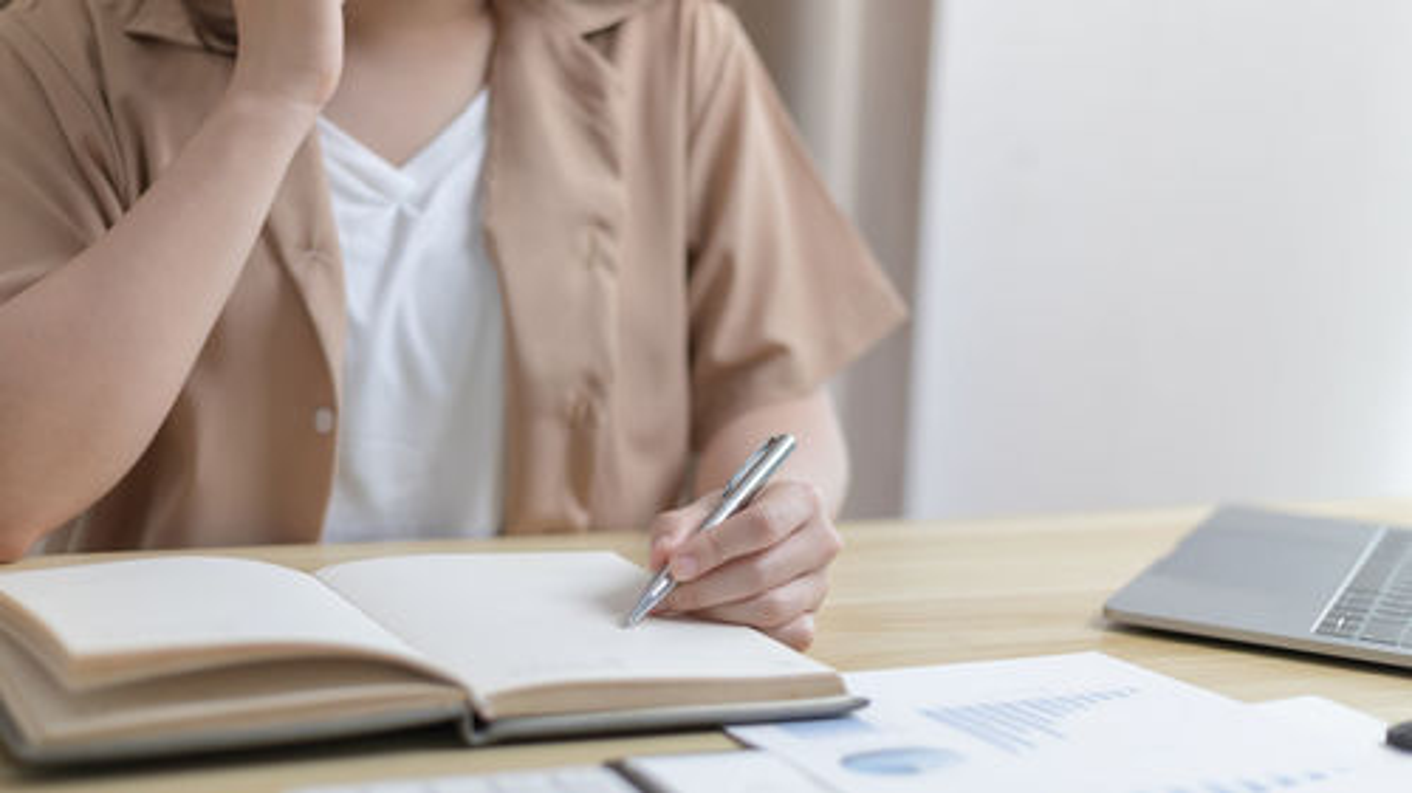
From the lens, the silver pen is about 1.20m away.
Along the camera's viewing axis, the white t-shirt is 1.57m out.
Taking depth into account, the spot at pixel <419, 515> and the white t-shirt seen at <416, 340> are 0.12m apart.
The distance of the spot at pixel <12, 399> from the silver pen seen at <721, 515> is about 0.41m.
